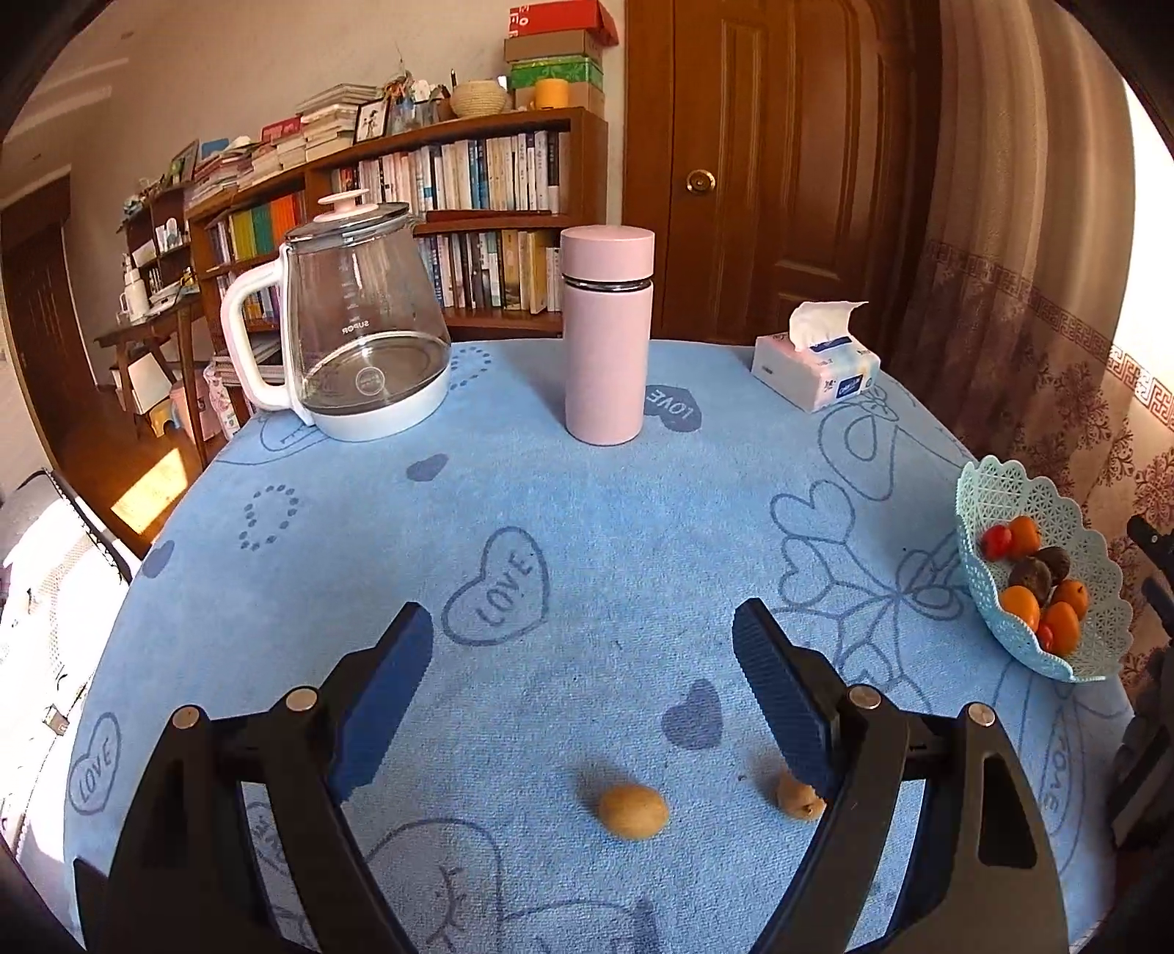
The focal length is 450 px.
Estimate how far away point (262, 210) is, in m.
1.082
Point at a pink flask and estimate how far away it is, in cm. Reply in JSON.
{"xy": [605, 260], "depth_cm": 26.4}
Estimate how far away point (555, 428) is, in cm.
37.4
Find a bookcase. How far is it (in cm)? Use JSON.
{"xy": [585, 157], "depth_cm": 80.6}
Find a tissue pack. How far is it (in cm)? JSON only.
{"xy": [821, 372], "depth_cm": 38.0}
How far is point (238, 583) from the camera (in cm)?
22.8
